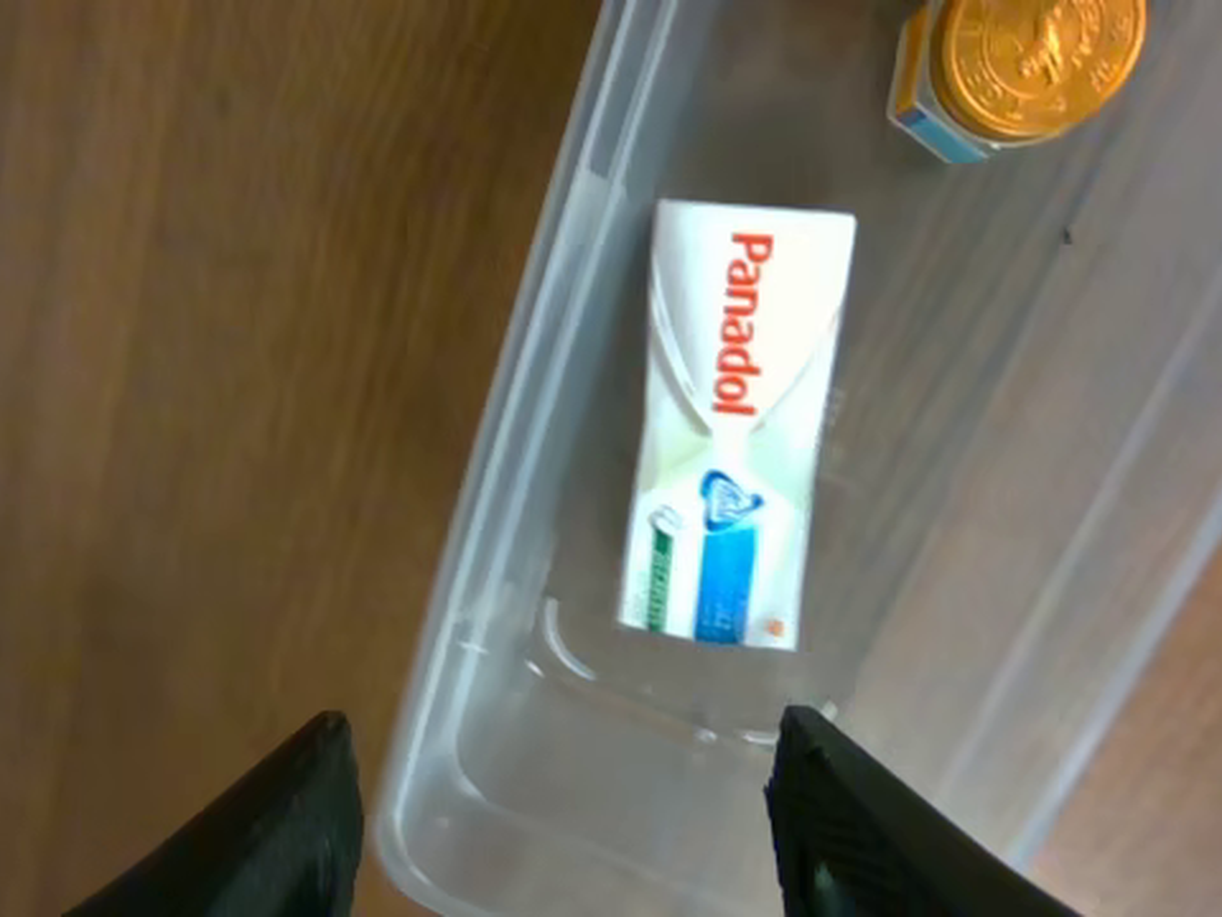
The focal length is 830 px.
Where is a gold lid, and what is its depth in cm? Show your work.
Pixel: (1032, 54)
Edge pixels: (933, 71), (1129, 71)
Apparent size = 1129 - 933 = 196 px
Physical size ≈ 3.8 cm
Depth = focal length × physical size / apparent size = 830 × 3.8 / 196 = 16.1 cm
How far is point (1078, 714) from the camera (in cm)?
26.0
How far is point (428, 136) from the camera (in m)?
0.258
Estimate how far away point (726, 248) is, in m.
0.217
